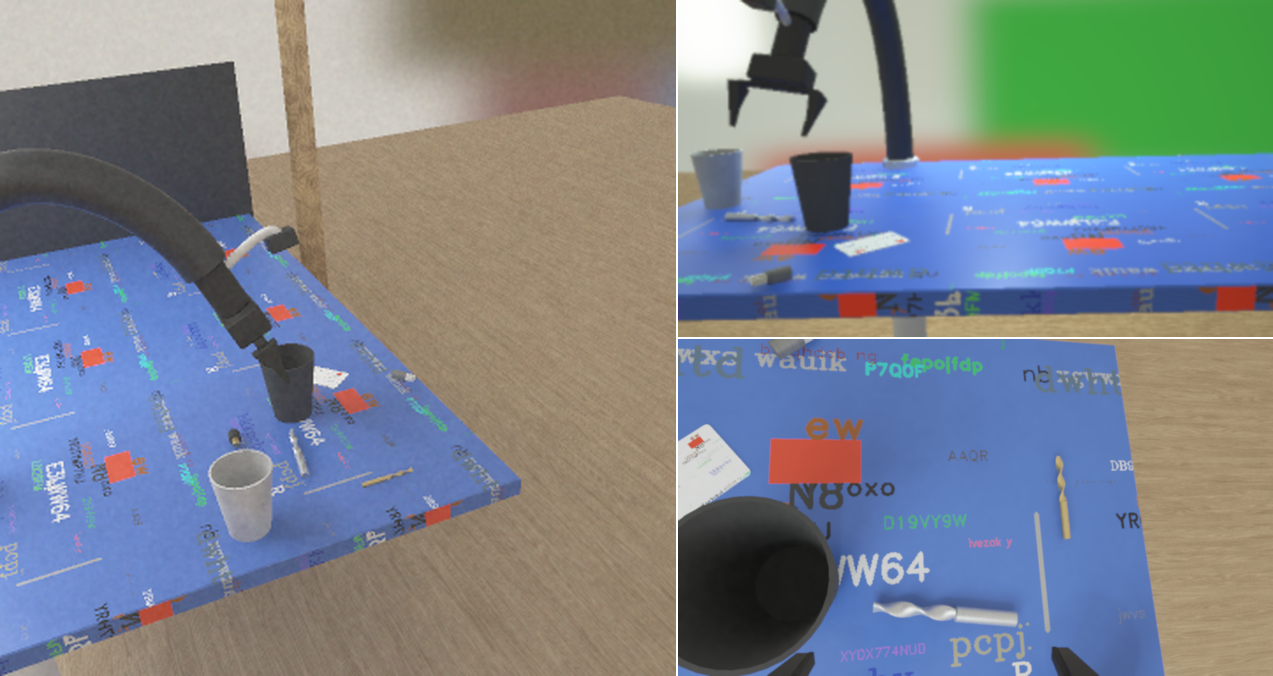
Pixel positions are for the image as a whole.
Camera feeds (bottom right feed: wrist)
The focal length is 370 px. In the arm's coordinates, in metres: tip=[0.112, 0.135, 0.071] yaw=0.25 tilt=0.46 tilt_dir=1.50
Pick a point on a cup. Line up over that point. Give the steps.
Cup: pixel (750, 584)
Where the gripper would land: (918, 623)
Error right in the image ≈ -0.123 m
Error up in the image ≈ 0.032 m
Image right, in the arm's axes = (cos(yaw), sin(yaw)) = (cos(0.25), sin(0.25)) = (0.969, 0.247)
Image up, in the arm's axes = (-sin(yaw), cos(yaw)) = (-0.247, 0.969)
Move = error right × image right + error up × image up = -0.123 × (0.969, 0.247) + 0.032 × (-0.247, 0.969) = (-0.127, 0.001) m
Goal = tip + move = (0.112, 0.135) + (-0.127, 0.001) = (-0.015, 0.136) m
Distance to move = √((-0.127)² + 0.001²) = 0.127 m
Already lined up (within 0.02 m)? 0.127 ≥ 0.02, so no
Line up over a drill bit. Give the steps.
Drill bit: pixel (951, 613)
Where the gripper would land: (918, 623)
Error right in the image ≈ 0.026 m
Error up in the image ≈ 0.008 m
Image right, in the arm's axes = (cos(yaw), sin(yaw)) = (cos(0.25), sin(0.25)) = (0.969, 0.247)
Image up, in the arm's axes = (-sin(yaw), cos(yaw)) = (-0.247, 0.969)
Move = error right × image right + error up × image up = 0.026 × (0.969, 0.247) + 0.008 × (-0.247, 0.969) = (0.023, 0.014) m
Goal = tip + move = (0.112, 0.135) + (0.023, 0.014) = (0.135, 0.149) m
Distance to move = √(0.023² + 0.014²) = 0.027 m
Already lined up (within 0.02 m)? 0.027 ≥ 0.02, so no
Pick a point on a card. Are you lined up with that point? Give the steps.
Card: pixel (705, 468)
Where the gripper would land: (918, 623)
Error right in the image ≈ -0.167 m
Error up in the image ≈ 0.122 m
Image right, in the arm's axes = (cos(yaw), sin(yaw)) = (cos(0.25), sin(0.25)) = (0.969, 0.247)
Image up, in the arm's axes = (-sin(yaw), cos(yaw)) = (-0.247, 0.969)
Move = error right × image right + error up × image up = -0.167 × (0.969, 0.247) + 0.122 × (-0.247, 0.969) = (-0.192, 0.077) m
Goal = tip + move = (0.112, 0.135) + (-0.192, 0.077) = (-0.080, 0.212) m
Distance to move = √((-0.192)² + 0.077²) = 0.207 m
Lined up (within 0.02 m)? 0.207 ≥ 0.02, so no
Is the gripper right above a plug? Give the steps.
Plug: pixel (787, 346)
Where the gripper would land: (918, 623)
Error right in the image ≈ -0.114 m
Error up in the image ≈ 0.228 m
Image right, in the arm's axes = (cos(yaw), sin(yaw)) = (cos(0.25), sin(0.25)) = (0.969, 0.247)
Image up, in the arm's axes = (-sin(yaw), cos(yaw)) = (-0.247, 0.969)
Move = error right × image right + error up × image up = -0.114 × (0.969, 0.247) + 0.228 × (-0.247, 0.969) = (-0.167, 0.193) m
Goal = tip + move = (0.112, 0.135) + (-0.167, 0.193) = (-0.055, 0.328) m
Distance to move = √((-0.167)² + 0.193²) = 0.255 m
Lined up (within 0.02 m)? 0.255 ≥ 0.02, so no
